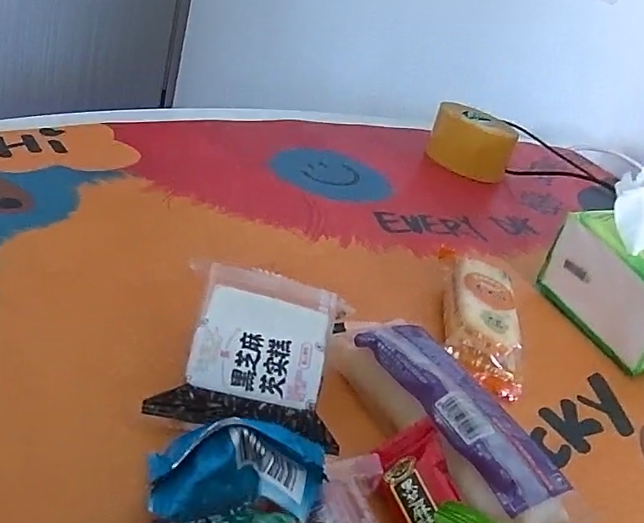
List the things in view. Snack packets, tape roll, tissue box, black cable, table
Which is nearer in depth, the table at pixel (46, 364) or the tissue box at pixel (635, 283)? The table.
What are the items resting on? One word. Table
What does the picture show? Several packaged snacks lie on a colorful painted table, with a roll of yellow tape and a tissue box nearby.
